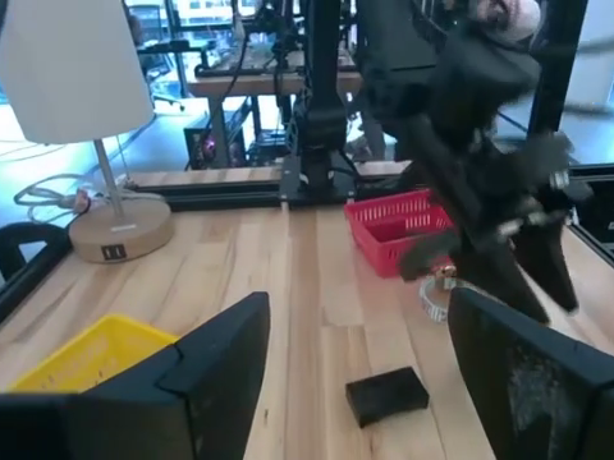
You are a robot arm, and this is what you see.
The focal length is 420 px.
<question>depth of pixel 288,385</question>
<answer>Maybe 14.7 inches.</answer>
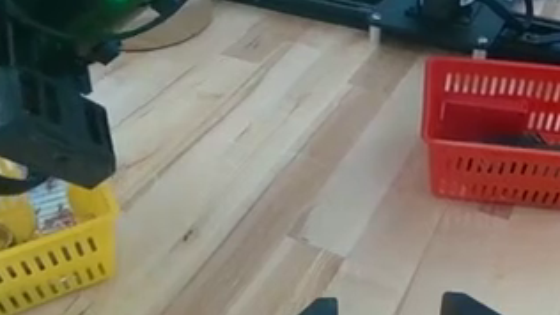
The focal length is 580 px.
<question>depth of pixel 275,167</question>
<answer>Maybe 17.2 inches.</answer>
